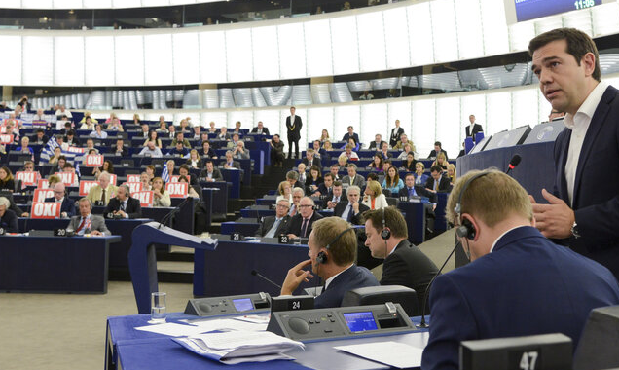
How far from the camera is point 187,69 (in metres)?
22.7

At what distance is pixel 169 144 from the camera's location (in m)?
16.1

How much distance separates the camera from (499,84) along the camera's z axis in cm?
1669

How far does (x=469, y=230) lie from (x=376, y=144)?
14362 mm

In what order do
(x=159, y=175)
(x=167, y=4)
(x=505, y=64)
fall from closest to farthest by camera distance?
(x=159, y=175) → (x=505, y=64) → (x=167, y=4)

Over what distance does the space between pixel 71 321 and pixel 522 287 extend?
5.95 m

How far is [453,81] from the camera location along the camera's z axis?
17923 mm

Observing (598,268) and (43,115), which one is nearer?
(598,268)

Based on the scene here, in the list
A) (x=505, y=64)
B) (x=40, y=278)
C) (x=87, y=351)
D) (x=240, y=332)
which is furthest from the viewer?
(x=505, y=64)

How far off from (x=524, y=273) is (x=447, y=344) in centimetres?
22

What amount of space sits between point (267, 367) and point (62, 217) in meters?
7.92

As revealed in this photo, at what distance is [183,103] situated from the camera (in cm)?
2275

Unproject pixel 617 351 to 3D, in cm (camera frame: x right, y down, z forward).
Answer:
(45, 24, 99)

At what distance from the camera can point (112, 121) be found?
17.1m

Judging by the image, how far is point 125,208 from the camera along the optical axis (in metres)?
9.52

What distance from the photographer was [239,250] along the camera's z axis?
758 centimetres

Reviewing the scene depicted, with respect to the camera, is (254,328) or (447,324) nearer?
(447,324)

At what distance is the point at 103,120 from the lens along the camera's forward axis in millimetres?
19241

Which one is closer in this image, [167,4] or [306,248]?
[306,248]

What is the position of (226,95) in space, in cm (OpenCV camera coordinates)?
(-268, -288, 2244)

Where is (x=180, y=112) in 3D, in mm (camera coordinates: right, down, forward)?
(-4190, -2367, 22745)

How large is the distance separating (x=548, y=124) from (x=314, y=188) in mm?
5758

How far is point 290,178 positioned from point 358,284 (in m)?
6.82
